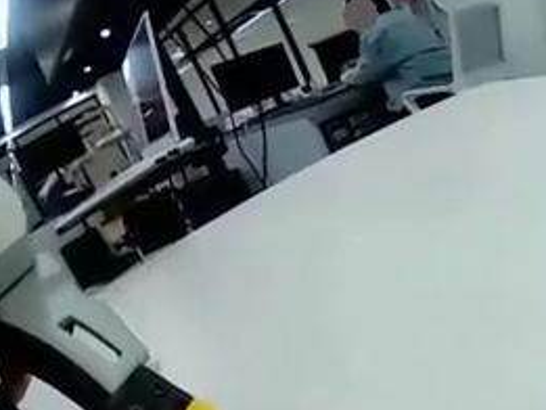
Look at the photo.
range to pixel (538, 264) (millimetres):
231
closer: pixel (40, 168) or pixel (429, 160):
pixel (429, 160)
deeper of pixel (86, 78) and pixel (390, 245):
pixel (86, 78)
